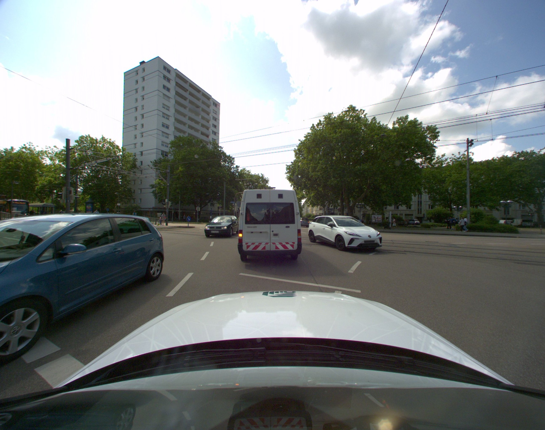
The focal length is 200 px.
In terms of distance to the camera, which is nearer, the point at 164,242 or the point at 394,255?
the point at 164,242

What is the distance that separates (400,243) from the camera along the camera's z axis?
11556mm

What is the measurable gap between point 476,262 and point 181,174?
46.3 meters

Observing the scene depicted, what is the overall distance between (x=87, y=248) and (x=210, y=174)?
45.8m

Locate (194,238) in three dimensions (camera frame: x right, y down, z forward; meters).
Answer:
(-5.03, 1.53, 12.60)

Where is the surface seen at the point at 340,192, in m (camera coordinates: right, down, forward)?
(14.53, -4.87, 46.50)

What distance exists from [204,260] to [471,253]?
34.4 feet

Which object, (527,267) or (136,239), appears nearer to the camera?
(136,239)

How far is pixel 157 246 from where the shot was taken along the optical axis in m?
4.89

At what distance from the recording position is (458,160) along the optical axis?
48.3 metres

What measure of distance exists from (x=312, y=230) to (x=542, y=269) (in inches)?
308

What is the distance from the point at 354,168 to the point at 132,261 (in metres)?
29.7

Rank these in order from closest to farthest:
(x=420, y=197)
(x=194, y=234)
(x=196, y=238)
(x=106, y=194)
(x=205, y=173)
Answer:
(x=196, y=238) → (x=194, y=234) → (x=205, y=173) → (x=106, y=194) → (x=420, y=197)

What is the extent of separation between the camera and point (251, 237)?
597cm

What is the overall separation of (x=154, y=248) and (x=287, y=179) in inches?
1181

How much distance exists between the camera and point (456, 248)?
9.71 metres

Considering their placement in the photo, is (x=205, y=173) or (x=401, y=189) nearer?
(x=401, y=189)

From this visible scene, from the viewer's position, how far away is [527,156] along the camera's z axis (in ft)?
146

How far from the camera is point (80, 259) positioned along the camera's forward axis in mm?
2972

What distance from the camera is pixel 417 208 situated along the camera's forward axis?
7118cm

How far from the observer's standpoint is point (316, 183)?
34.3 m

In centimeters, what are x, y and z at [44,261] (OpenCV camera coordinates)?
(-292, 59, 256)

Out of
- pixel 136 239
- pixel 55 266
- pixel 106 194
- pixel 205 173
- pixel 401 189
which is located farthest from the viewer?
pixel 106 194
